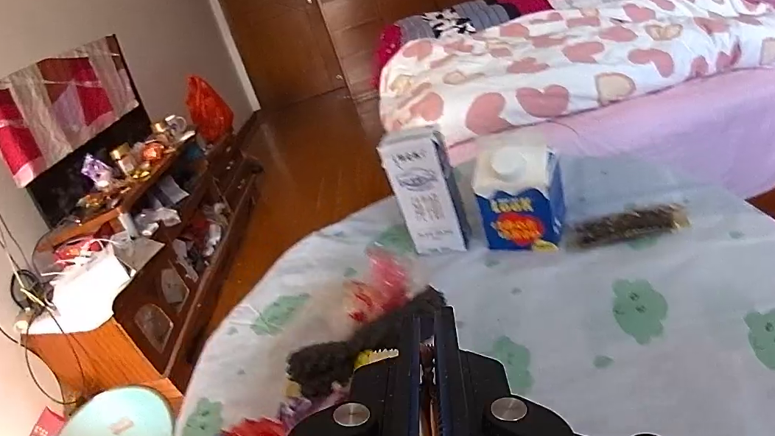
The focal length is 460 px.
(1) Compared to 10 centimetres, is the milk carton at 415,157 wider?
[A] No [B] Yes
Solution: [A] No
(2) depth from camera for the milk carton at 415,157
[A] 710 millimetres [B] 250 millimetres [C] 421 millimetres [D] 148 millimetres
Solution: [C] 421 millimetres
